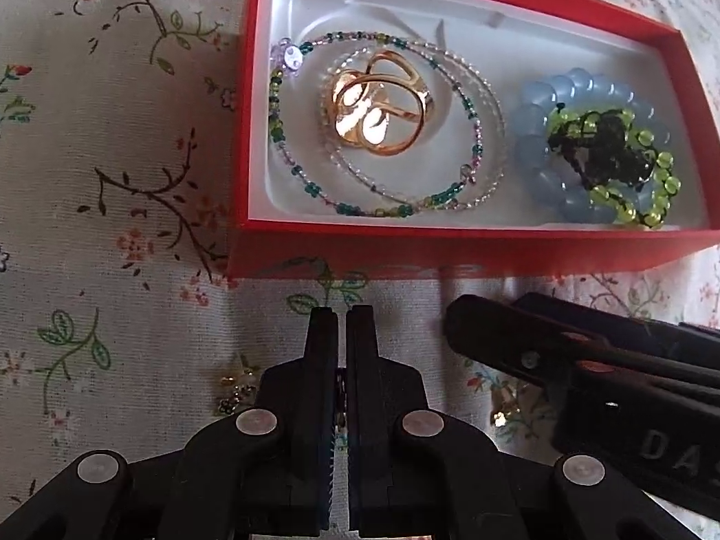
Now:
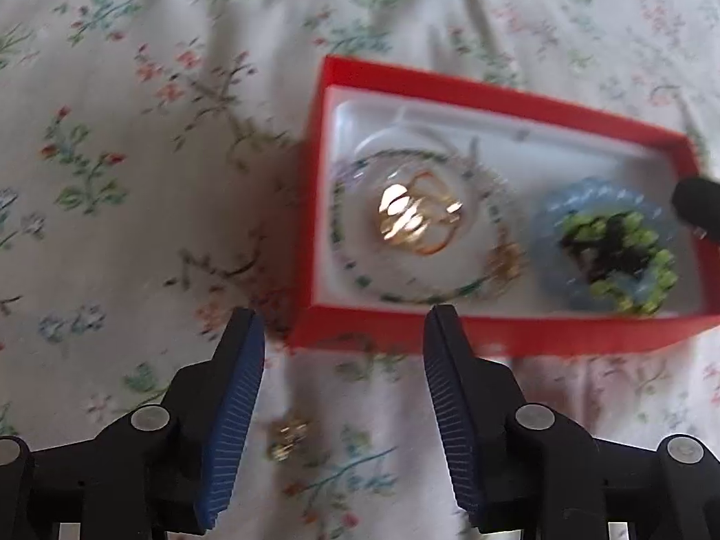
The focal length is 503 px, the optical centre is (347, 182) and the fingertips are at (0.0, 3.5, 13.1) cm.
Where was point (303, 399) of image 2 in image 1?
[249, 340]
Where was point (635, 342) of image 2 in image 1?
[631, 260]
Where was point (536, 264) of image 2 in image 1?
[520, 167]
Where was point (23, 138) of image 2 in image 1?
out of view
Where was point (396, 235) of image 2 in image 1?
[351, 131]
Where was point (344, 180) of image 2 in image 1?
[284, 66]
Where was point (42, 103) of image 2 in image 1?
out of view
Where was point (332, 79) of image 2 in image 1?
out of view
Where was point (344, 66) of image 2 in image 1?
out of view
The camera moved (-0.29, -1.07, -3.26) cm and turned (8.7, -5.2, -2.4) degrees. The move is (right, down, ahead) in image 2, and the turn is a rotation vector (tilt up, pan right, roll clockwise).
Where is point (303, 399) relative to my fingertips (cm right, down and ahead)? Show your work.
Same point in image 1: (249, 340)
Lens distortion: too large to triangulate
Estimated depth ≈ 17.0 cm
Right of the camera ≈ -1.6 cm
Down from the camera ≈ 7.9 cm
Offset = (right, down, depth) - fingertips = (-1.6, 7.9, 17.0) - (0.0, 3.5, 13.1) = (-1.6, 4.4, 3.9) cm
Between the fingers? no
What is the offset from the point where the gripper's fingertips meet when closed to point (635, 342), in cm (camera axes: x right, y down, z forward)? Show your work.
Same point in image 1: (631, 260)
Lens distortion: too large to triangulate
Estimated depth ≈ 18.2 cm
Right of the camera ≈ 12.3 cm
Down from the camera ≈ 6.9 cm
Offset = (right, down, depth) - fingertips = (12.3, 6.9, 18.2) - (0.0, 3.5, 13.1) = (12.3, 3.4, 5.1) cm
Between the fingers? no
